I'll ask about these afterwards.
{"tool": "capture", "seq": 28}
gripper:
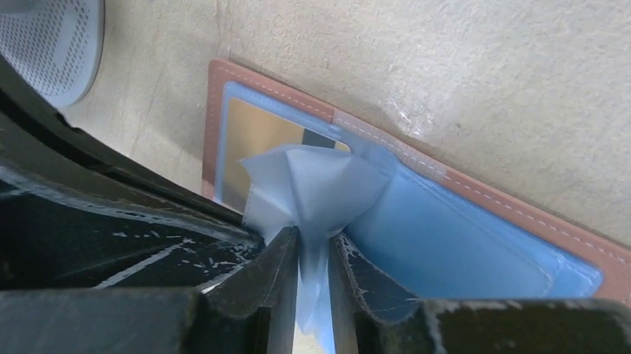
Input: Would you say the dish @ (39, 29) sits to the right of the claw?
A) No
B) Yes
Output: A
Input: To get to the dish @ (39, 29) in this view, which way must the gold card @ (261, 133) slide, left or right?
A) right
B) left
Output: B
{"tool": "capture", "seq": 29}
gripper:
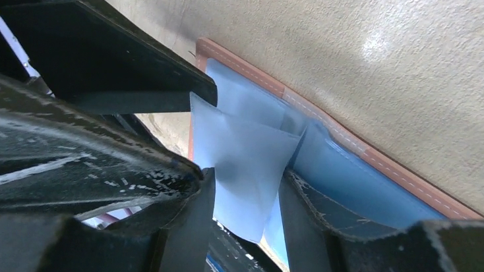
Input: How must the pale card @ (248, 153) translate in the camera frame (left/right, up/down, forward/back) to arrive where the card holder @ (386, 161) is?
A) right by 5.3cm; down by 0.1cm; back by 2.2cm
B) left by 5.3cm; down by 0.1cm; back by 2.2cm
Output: A
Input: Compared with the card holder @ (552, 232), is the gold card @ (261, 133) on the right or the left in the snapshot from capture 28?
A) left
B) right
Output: A
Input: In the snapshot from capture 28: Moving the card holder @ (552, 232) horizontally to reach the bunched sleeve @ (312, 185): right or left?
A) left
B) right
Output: A
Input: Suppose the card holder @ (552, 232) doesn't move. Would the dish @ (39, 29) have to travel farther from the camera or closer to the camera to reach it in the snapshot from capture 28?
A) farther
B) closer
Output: B
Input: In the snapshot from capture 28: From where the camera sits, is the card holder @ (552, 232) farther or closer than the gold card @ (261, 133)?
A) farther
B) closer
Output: B
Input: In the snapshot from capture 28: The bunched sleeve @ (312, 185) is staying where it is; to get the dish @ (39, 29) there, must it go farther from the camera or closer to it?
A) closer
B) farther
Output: A
